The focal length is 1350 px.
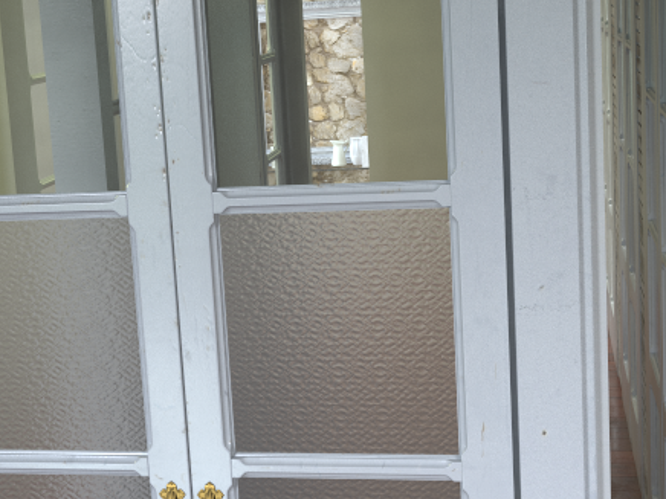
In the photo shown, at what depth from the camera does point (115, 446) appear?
86.8 inches

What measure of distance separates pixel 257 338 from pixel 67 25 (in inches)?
22.6

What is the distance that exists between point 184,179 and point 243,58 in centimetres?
21

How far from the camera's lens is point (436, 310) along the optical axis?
2082 millimetres

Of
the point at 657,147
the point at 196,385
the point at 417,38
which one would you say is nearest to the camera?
the point at 417,38

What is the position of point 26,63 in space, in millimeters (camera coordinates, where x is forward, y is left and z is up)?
(2097, 483, 294)

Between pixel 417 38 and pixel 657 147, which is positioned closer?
pixel 417 38

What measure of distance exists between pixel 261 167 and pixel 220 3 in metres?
0.26

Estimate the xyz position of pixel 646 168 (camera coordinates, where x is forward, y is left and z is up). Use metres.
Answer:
(4.30, -0.97, 0.25)

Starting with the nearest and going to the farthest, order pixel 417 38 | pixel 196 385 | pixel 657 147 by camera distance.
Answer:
pixel 417 38
pixel 196 385
pixel 657 147

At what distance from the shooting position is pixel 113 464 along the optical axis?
86.4 inches

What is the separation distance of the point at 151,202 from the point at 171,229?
0.05m

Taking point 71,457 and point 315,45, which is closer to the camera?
point 315,45

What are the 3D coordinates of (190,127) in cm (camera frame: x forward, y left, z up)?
(206, 22, 19)

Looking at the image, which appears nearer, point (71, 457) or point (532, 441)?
point (532, 441)

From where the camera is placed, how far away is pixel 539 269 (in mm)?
2020

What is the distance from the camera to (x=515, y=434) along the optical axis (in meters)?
2.11

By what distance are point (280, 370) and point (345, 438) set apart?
15cm

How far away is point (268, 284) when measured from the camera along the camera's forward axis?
6.93 feet

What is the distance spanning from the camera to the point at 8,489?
7.38 feet

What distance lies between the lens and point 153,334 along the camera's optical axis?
2141 mm

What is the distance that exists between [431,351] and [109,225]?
54 cm

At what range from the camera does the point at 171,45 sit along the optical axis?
204cm
